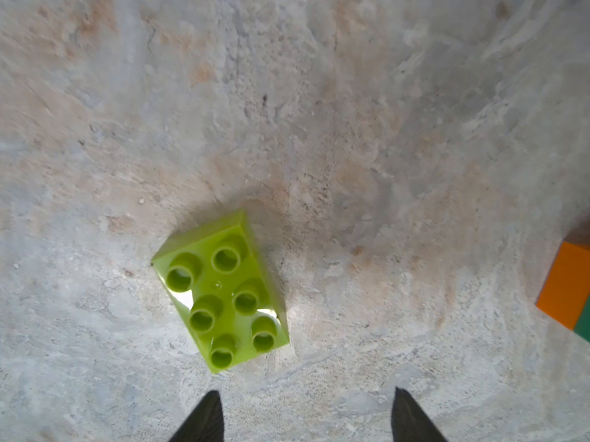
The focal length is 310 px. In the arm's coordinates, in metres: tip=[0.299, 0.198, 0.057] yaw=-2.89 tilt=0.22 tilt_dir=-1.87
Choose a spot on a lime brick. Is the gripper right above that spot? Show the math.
Lime brick: at (221, 290)
Spot straight below the gripper: (295, 318)
Offset right in the image ≈ -0.026 m
Offset up in the image ≈ 0.026 m
Image right, in the arm's axes = (cos(yaw), sin(yaw)) = (cos(-2.89), sin(-2.89)) = (-0.969, -0.249)
Image up, in the arm's axes = (-sin(yaw), cos(yaw)) = (0.249, -0.969)
Move = offset right × image right + offset up × image up = -0.026 × (-0.969, -0.249) + 0.026 × (0.249, -0.969) = (0.032, -0.019) m
Target = tip + move = (0.299, 0.198) + (0.032, -0.019) = (0.331, 0.179) m
Distance to move = √(0.032² + (-0.019)²) = 0.037 m
Lined up (within 0.02 m)? 0.037 ≥ 0.02, so no
